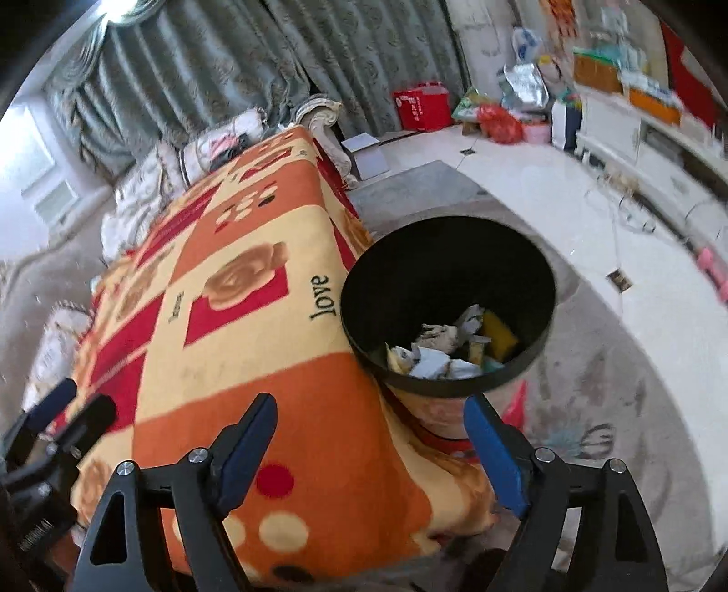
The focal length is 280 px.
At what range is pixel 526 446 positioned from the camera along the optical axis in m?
0.07

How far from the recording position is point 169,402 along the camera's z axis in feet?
0.84

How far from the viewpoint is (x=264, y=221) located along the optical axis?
1.357ft

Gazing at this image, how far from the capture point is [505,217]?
94.4 cm

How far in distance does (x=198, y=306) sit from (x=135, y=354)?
0.17m

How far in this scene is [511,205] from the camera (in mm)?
975

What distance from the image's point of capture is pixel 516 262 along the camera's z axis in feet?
0.86

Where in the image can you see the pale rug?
(605,410)

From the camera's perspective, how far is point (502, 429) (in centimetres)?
8.3

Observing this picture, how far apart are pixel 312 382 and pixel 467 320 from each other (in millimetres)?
252

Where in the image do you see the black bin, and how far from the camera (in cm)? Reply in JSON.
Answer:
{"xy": [448, 273], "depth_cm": 33.4}

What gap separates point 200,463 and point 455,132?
215.1 centimetres

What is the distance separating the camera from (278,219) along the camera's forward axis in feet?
1.31

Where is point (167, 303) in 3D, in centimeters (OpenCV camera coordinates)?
(-33.8, -3.6, 39.2)

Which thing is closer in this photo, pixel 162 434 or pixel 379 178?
pixel 162 434

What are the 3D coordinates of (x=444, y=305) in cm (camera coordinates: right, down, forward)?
(10.7, -2.5, 37.3)

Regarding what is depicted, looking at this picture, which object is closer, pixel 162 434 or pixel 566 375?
pixel 162 434

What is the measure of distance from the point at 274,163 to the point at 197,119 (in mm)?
1520

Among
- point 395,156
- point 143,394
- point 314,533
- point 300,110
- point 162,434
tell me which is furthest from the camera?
point 395,156
